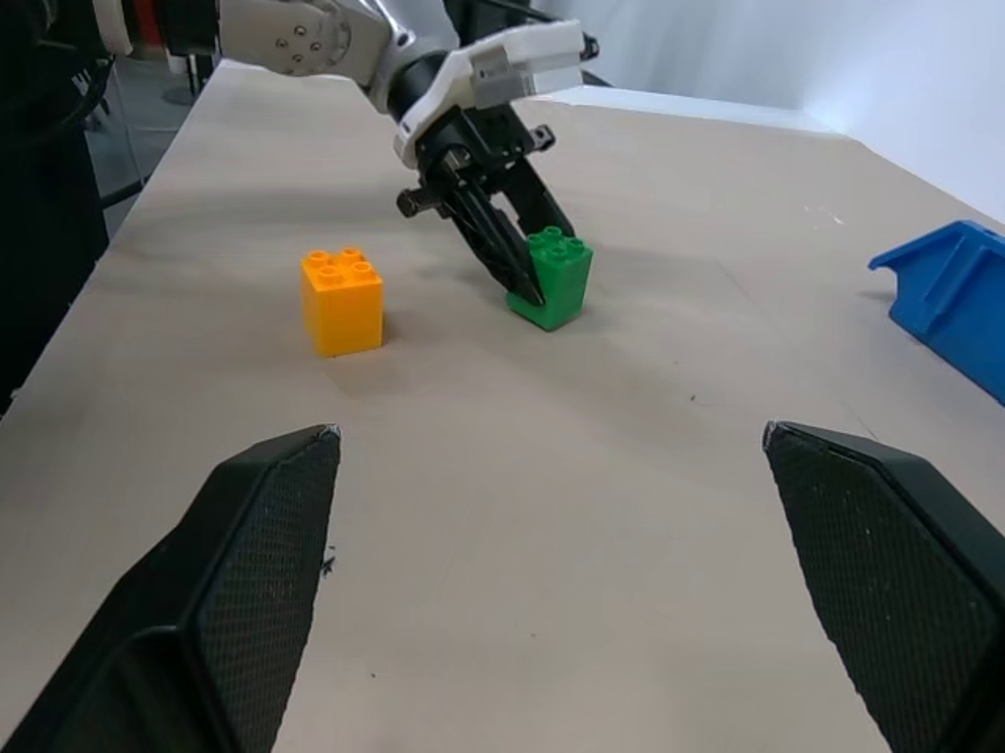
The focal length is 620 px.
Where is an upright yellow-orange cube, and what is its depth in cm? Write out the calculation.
Pixel: (341, 300)
Opposite edges: (339, 252), (346, 353)
Apparent size = √((346 − 339)² + (353 − 252)²) = 101 px
Physical size ≈ 4.9 cm
Depth = focal length × physical size ÷ apparent size = 620 × 4.9 ÷ 101 = 30.1 cm
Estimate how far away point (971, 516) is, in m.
0.067
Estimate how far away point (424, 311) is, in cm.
33.5
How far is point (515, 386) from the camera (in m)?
0.299
